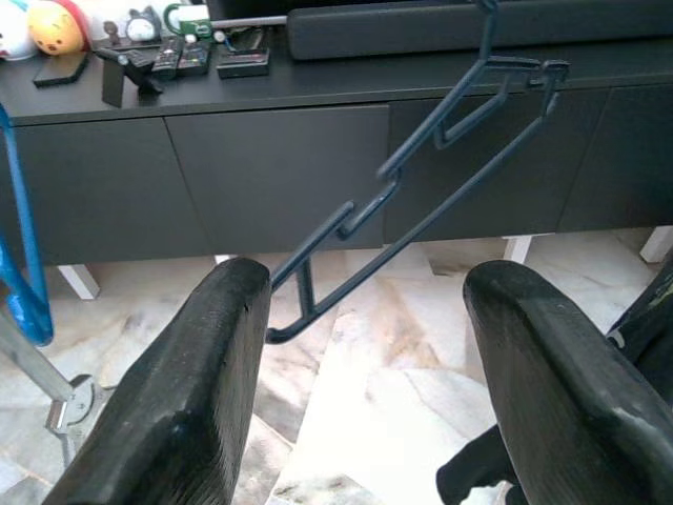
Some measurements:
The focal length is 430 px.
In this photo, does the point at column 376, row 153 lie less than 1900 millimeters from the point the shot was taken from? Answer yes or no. yes
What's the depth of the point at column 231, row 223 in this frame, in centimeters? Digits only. 88.7
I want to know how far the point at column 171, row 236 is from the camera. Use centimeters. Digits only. 90.1
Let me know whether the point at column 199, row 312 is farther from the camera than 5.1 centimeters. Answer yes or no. yes
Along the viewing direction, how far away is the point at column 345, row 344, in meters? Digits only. 1.017
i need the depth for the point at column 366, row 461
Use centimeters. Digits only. 82.4
